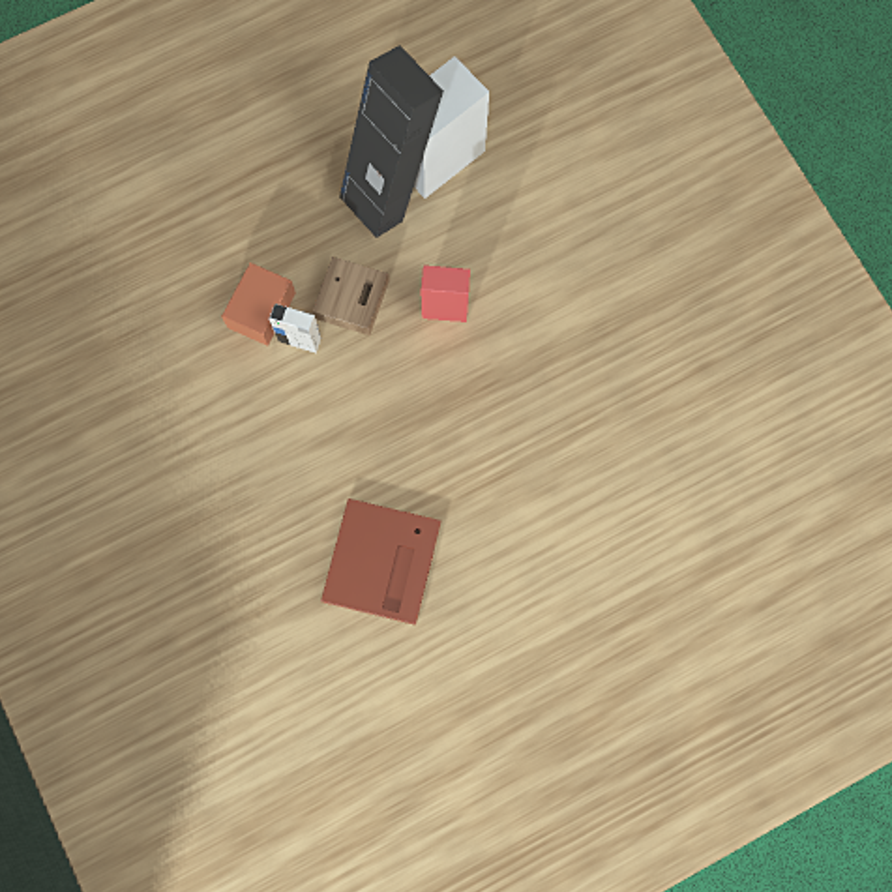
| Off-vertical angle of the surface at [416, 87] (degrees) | 74 |
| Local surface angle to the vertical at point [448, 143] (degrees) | 0 |
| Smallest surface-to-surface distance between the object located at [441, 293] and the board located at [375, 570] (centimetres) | 19 |
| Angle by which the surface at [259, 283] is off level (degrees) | 0 |
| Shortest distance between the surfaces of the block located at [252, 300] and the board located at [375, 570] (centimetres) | 17 |
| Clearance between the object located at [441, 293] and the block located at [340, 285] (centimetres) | 4 |
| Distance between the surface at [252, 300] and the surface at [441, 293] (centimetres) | 19 |
